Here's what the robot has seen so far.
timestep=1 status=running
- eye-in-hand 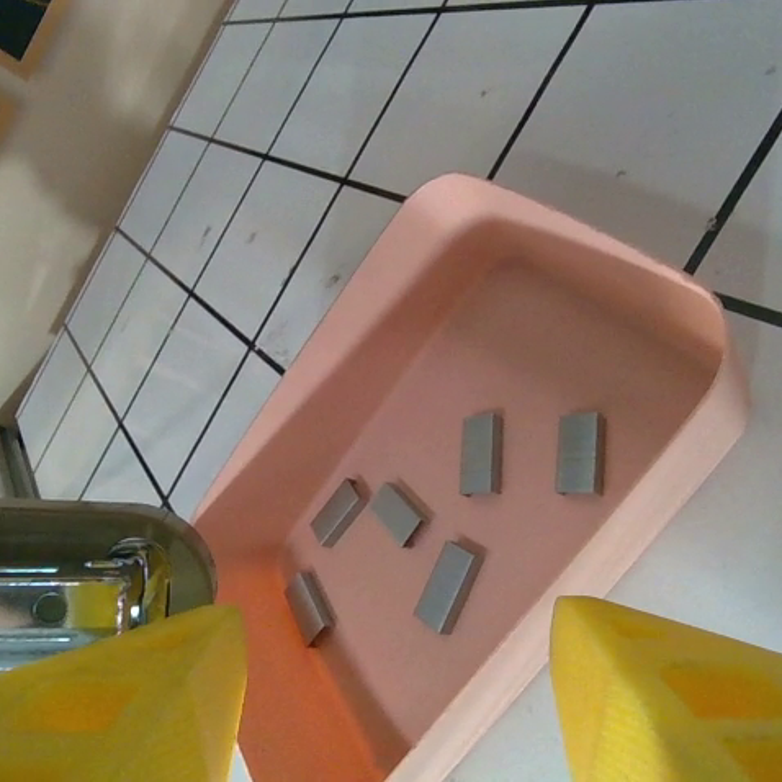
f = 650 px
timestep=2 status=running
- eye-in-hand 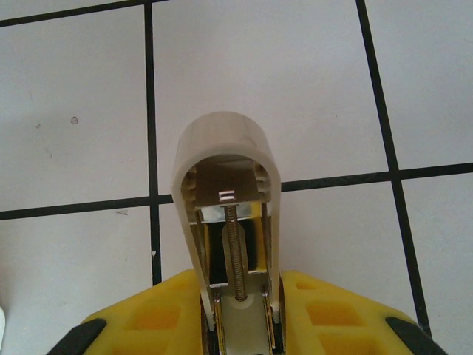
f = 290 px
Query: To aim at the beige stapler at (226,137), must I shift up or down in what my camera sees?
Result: From the wrist cam's viewpoint, getting the tool on the beige stapler at (226,137) means going up.
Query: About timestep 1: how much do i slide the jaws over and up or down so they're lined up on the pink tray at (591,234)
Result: For the TCP to aim directly at the pink tray at (591,234), the required in-plane correction is 2.1 inches to the right and 1.3 inches up.
